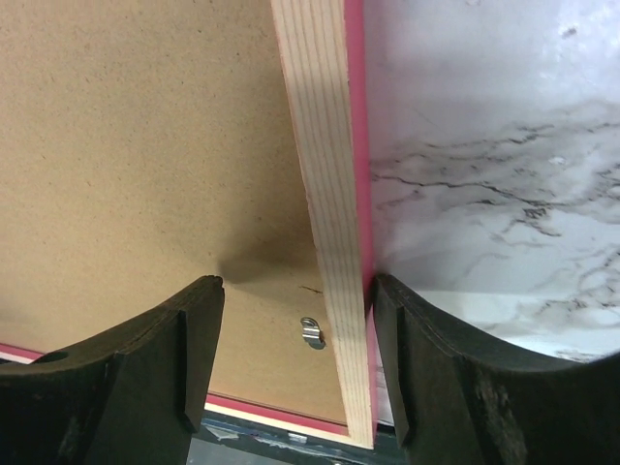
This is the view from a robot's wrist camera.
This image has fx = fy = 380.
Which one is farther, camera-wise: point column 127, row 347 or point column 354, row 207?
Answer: point column 354, row 207
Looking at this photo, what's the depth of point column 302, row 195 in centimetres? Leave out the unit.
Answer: 12.3
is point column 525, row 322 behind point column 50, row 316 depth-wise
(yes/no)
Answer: No.
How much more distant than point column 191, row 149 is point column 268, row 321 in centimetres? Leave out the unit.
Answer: 5.6
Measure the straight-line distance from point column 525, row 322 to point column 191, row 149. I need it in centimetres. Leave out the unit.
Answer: 13.7
